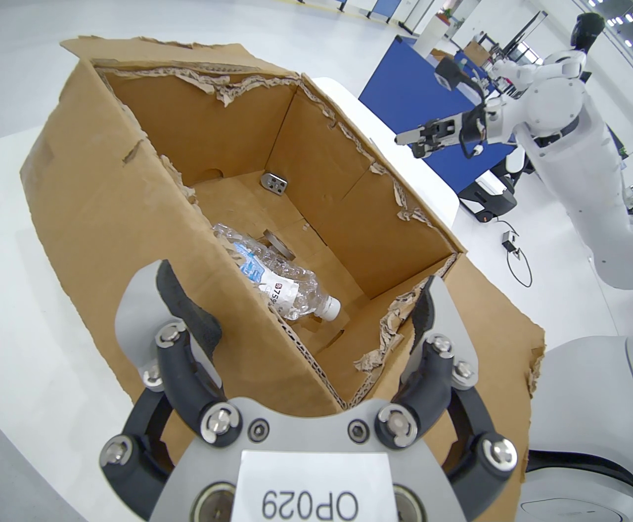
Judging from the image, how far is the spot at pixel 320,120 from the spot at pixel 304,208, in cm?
13.0 cm

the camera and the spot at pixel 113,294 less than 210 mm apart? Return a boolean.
true

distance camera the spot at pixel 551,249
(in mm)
3007 mm

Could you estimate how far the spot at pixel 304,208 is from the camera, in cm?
39.0 cm

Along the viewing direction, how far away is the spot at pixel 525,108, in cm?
34.3 cm

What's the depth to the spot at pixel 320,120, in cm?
31.1 cm

